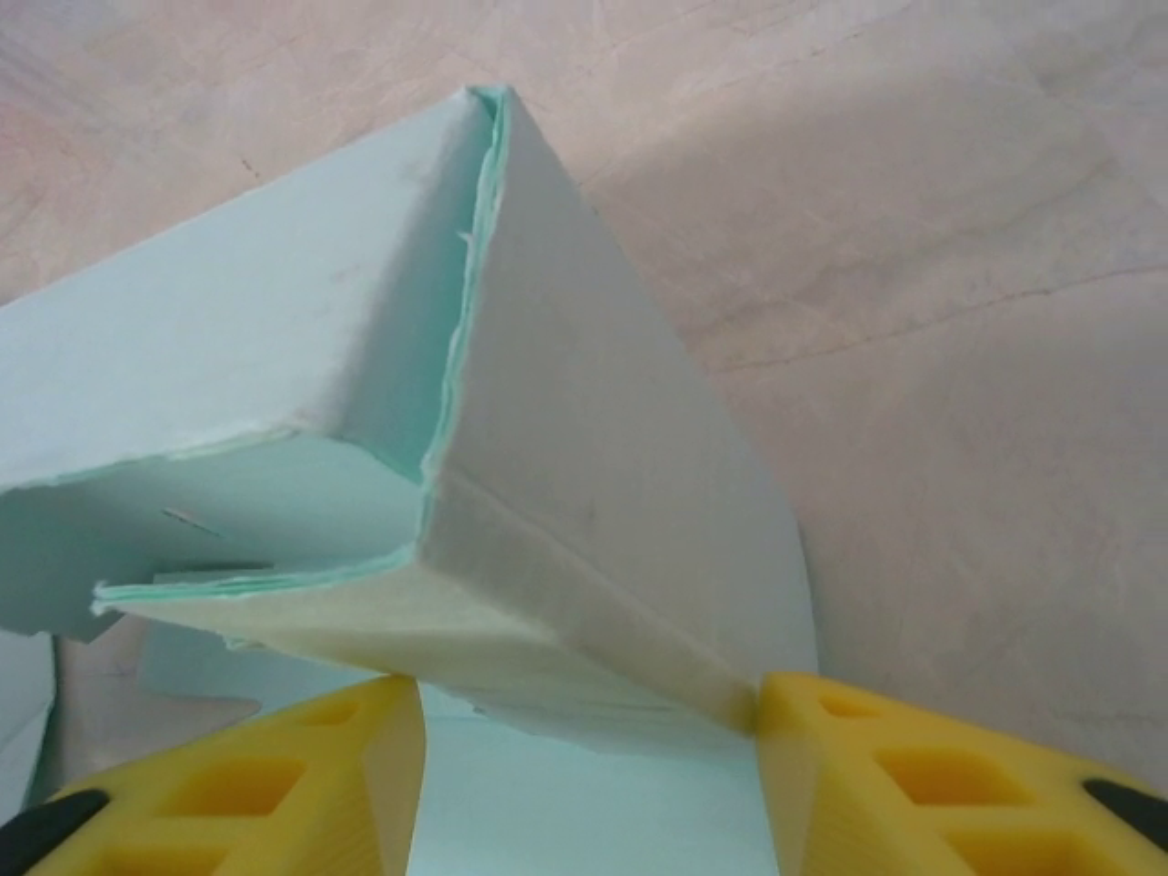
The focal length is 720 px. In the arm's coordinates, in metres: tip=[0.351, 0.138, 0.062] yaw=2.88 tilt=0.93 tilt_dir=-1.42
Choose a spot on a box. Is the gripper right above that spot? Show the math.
Box: pixel (584, 475)
Where the gripper would land: (587, 711)
Offset right in the picture ≈ 0.016 m
Offset up in the picture ≈ 0.021 m
Picture right, in the arm's axes = (cos(yaw), sin(yaw)) = (cos(2.88), sin(2.88)) = (-0.966, 0.259)
Picture up, in the arm's axes = (-sin(yaw), cos(yaw)) = (-0.259, -0.966)
Move = offset right × picture right + offset up × picture up = 0.016 × (-0.966, 0.259) + 0.021 × (-0.259, -0.966) = (-0.021, -0.016) m
New position = tip + move = (0.351, 0.138) + (-0.021, -0.016) = (0.330, 0.122) m
Length of the move = √((-0.021)² + (-0.016)²) = 0.026 m
Lined up (within 0.02 m)? 0.026 ≥ 0.02, so no
